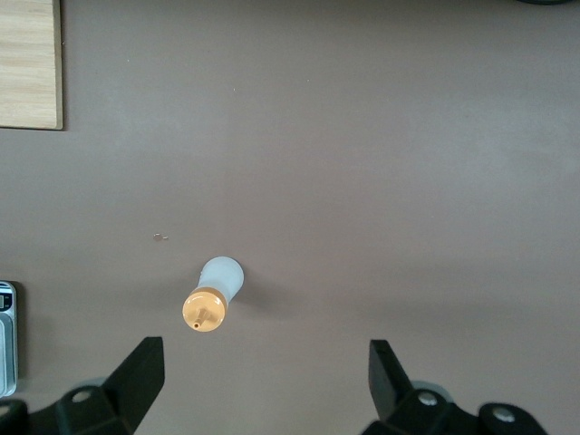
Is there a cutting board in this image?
Yes.
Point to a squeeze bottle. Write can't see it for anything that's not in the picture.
(213,294)
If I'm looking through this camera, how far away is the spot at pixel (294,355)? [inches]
24.1 inches.
